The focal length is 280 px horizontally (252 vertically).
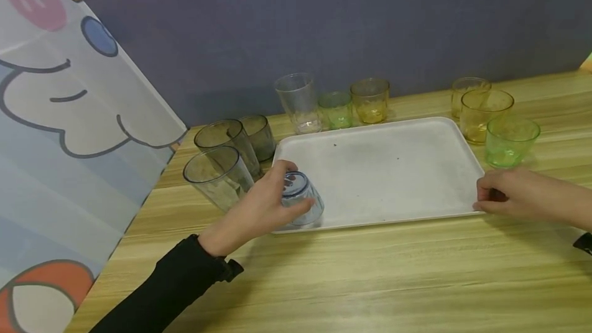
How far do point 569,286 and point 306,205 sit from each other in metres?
0.339

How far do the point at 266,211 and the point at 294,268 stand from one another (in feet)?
0.371

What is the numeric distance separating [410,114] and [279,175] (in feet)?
1.251

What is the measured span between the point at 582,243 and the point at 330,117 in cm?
47.4

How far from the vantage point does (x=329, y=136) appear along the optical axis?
1.996 ft

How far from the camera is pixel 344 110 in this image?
1.969 ft

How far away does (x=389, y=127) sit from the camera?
57.8 cm

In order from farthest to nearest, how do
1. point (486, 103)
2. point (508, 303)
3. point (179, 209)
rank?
point (179, 209) → point (486, 103) → point (508, 303)

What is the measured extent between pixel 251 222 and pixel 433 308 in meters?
0.249

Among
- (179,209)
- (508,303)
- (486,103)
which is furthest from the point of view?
(179,209)

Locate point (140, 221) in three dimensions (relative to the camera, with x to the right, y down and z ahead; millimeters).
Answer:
(-285, 114, 575)

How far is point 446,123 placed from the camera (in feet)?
1.764

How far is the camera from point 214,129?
0.543m

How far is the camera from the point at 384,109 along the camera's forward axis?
0.575 m

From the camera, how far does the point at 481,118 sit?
1.543 ft

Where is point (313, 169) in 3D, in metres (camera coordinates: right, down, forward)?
(0.035, 0.007, 0.553)

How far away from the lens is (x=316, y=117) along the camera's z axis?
0.620 metres

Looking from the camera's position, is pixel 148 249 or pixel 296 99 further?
pixel 296 99

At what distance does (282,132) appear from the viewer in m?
0.681

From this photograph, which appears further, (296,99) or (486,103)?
(296,99)

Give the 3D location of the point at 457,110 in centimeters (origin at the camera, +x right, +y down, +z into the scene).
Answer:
(33.5, -12.9, 54.0)

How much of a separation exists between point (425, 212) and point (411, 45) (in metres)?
0.396
